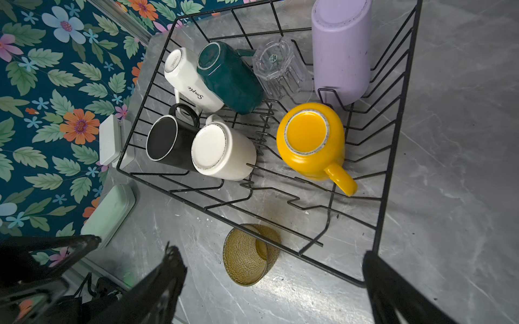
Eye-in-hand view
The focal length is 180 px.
With the photo rotated by two full turns, is the black mug at (172, 134) to the right or left of the yellow mug at (310, 131)?
left
To move the black mug at (172, 134) toward the frame edge it is already nearest, should the wrist yaw right or left?
right
Were the green mug at (228, 76) moved across to the gripper's other side, would it appear right of the gripper in the image?
yes
Considering only the lilac tumbler and the green mug at (228, 76), is the lilac tumbler in the background or the foreground?
the foreground
Viewed in portrait after a clockwise quarter-turn, does the lilac tumbler lie toward the top or bottom?
bottom
